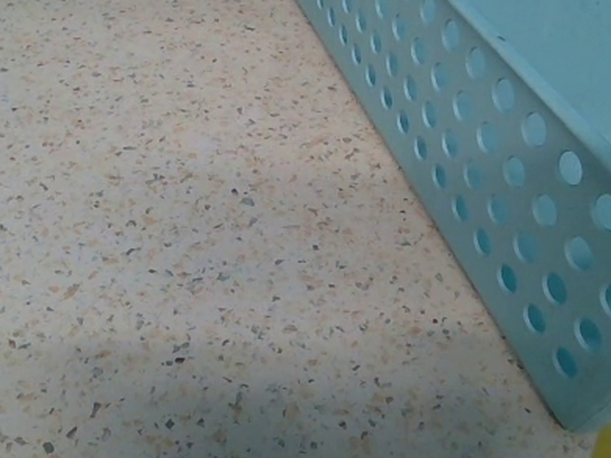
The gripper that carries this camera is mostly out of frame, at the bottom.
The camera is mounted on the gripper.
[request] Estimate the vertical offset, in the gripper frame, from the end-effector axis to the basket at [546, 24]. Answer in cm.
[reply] up 2.8 centimeters
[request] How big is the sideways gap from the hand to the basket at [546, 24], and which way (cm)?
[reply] right 14.0 centimeters
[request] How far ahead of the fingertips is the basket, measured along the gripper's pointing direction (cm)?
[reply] 26.8 centimeters
